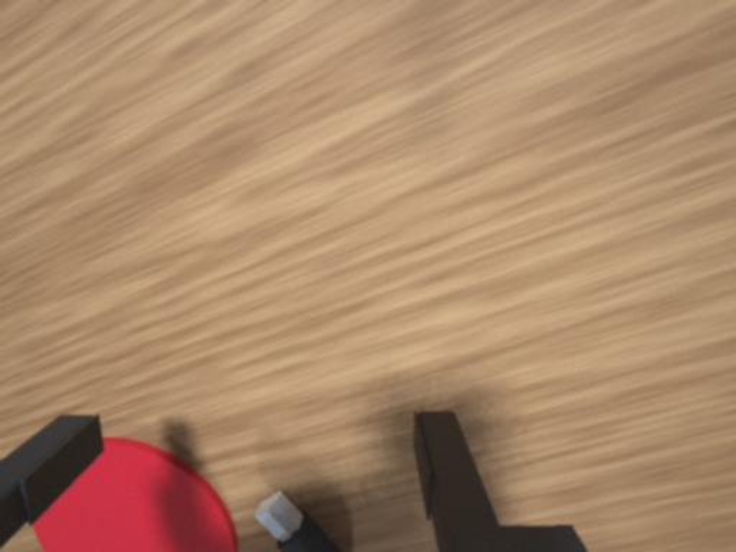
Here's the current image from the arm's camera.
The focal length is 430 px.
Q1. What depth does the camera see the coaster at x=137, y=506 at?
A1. The distance between the lens and the coaster at x=137, y=506 is 19.0 cm.

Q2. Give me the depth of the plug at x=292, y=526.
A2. In this image, the depth of the plug at x=292, y=526 is roughly 17.4 cm.

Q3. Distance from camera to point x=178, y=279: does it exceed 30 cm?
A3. no

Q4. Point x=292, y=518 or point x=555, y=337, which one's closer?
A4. Of point x=555, y=337 and point x=292, y=518, the one in front from the camera's view is point x=555, y=337.

